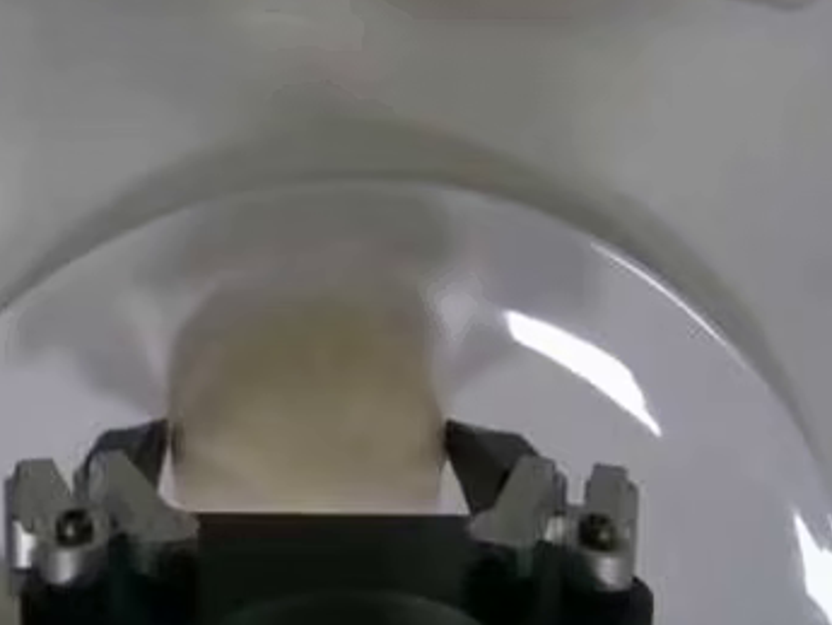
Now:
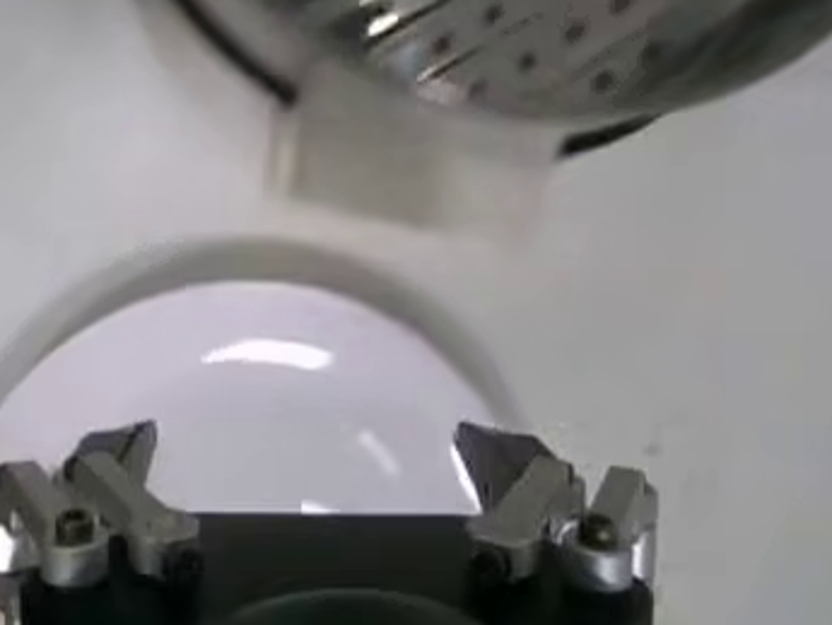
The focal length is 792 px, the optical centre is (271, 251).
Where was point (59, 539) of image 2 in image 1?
on the gripper
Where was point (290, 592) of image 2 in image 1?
on the gripper
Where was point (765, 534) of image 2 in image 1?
out of view
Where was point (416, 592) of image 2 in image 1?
on the gripper
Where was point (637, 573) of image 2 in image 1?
on the gripper
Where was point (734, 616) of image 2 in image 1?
out of view
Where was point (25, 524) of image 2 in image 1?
on the gripper
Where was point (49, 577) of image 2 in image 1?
on the gripper
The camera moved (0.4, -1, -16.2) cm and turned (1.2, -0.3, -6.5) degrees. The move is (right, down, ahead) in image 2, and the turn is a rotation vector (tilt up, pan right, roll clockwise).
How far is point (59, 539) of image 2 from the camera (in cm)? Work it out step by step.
Same point in image 1: it moves with the camera, so can't triangulate
Estimated depth ~ 14.5 cm
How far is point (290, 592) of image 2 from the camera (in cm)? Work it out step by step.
Same point in image 1: it moves with the camera, so can't triangulate
Estimated depth ~ 14.1 cm
